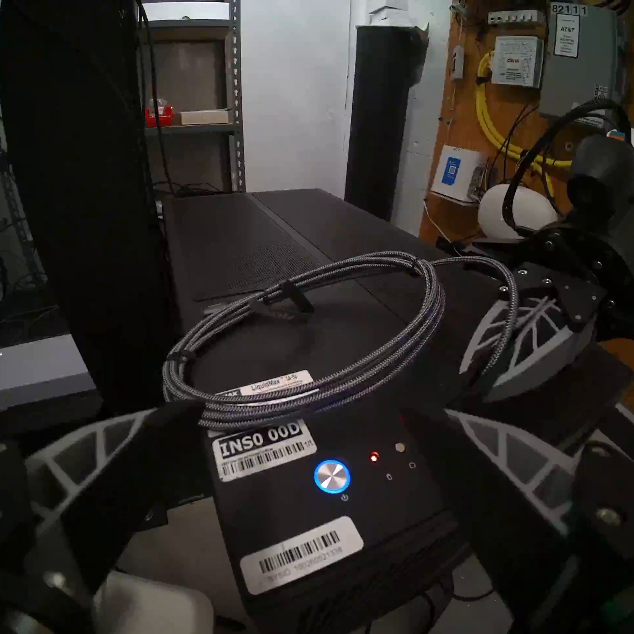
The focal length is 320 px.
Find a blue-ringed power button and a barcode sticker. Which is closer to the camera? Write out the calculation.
Blue-ringed power button: pixel (331, 476), depth ≈ 15.2 cm
Barcode sticker: pixel (301, 553), depth ≈ 12.1 cm
Depths: 12.1 < 15.2
Closer to the camera: barcode sticker
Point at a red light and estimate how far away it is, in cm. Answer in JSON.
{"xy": [374, 458], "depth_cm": 16.1}
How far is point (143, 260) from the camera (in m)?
0.394
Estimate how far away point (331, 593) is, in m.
0.115
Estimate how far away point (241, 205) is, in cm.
55.2
